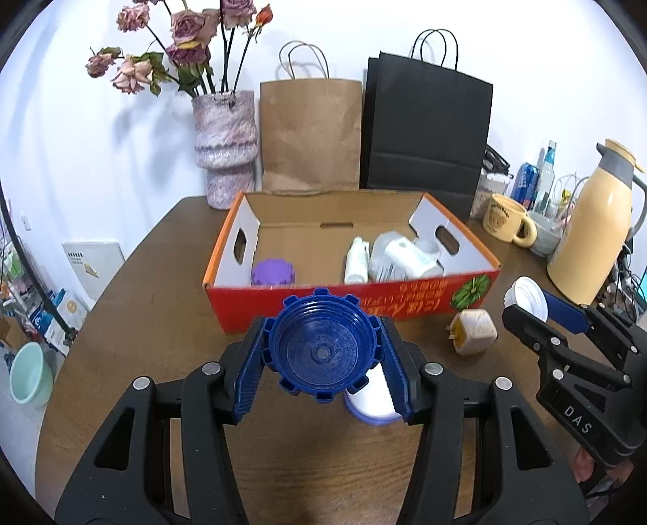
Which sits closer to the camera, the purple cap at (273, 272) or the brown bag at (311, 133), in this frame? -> The purple cap is closer.
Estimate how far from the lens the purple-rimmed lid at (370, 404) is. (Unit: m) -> I'd estimate 0.186 m.
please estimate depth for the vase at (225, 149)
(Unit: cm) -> It's 39.8 cm away.
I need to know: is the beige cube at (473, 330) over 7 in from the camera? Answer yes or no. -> yes
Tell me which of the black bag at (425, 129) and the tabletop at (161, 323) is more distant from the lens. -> The farther one is the black bag.
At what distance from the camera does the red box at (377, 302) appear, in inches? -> The red box at (377, 302) sits about 9.4 in away.
